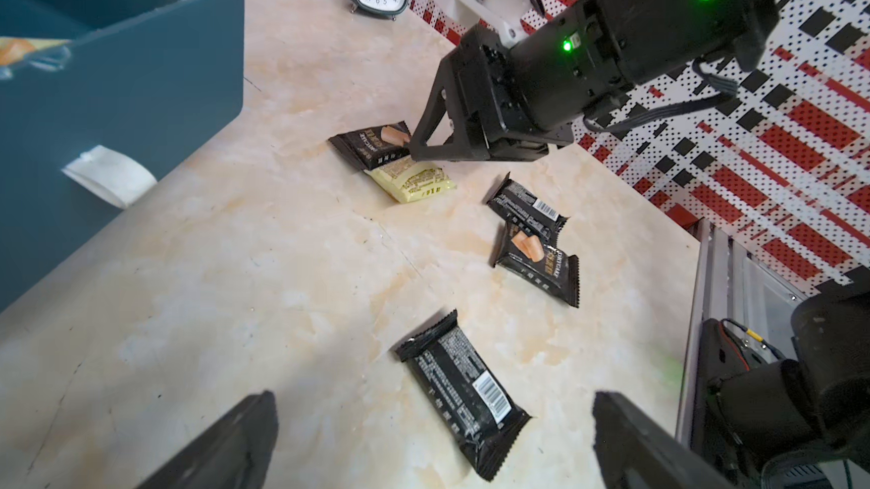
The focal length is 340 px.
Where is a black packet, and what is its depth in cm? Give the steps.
Location: (481, 414)
Opposite edges: (440, 415), (494, 377)
Span in pixels = sqrt((494 - 440)**2 + (415 - 377)**2) = 66 px
Actual span ~ 4.3 cm
Depth = focal length * actual span / span in pixels = 340 * 4.3 / 66 = 22.2 cm
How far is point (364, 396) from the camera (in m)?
0.208
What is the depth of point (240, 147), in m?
0.286
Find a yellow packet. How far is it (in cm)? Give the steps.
Location: (411, 180)
Opposite edges: (403, 157), (417, 200)
Span in pixels = sqrt((417 - 403)**2 + (200 - 157)**2) = 45 px
Actual span ~ 4.2 cm
Depth = focal length * actual span / span in pixels = 340 * 4.2 / 45 = 31.7 cm
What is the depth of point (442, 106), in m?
0.245
